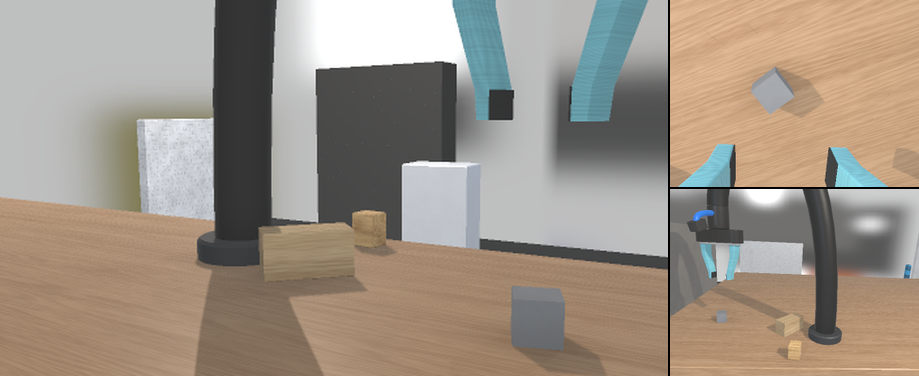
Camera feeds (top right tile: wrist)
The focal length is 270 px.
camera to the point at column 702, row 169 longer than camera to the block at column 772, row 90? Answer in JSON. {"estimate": false}
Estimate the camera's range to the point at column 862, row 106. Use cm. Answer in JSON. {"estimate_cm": 29}
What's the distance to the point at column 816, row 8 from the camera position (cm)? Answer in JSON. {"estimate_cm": 26}
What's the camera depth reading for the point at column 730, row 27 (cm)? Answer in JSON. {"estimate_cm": 25}
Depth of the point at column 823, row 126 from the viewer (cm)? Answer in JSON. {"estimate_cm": 29}
